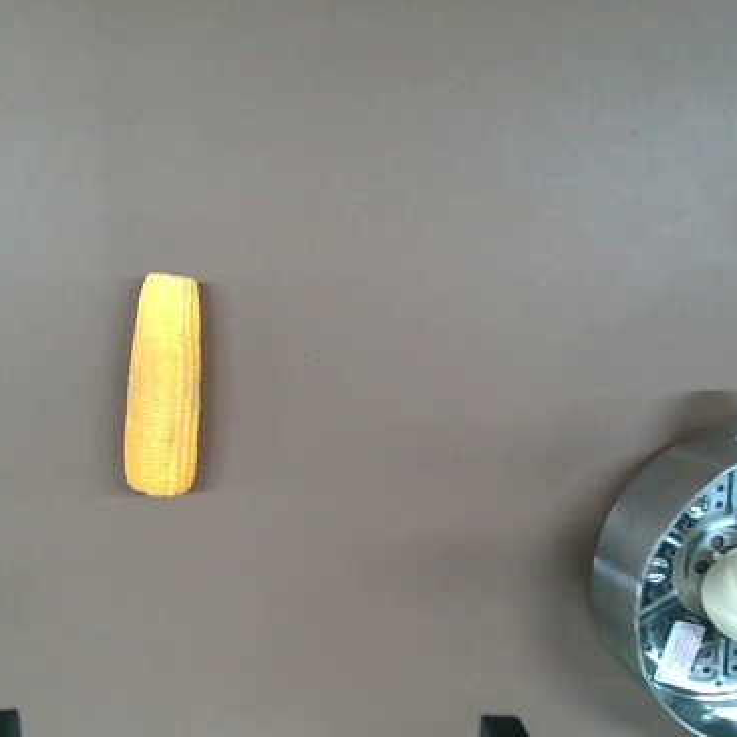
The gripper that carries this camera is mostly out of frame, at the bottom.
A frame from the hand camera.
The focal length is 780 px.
[request] Where's the corn relative to the claw, left or right? Tell me briefly.
[reply] My answer: left.
[request] How far up or down in the gripper frame must the TCP shift to be aligned with the corn in m? Tell me briefly.
[reply] 0.050 m up.
[request] How much further along its pointing direction must the tool tip go to reach the level of the corn in m? Tell me briefly.
[reply] Around 0.371 m forward.
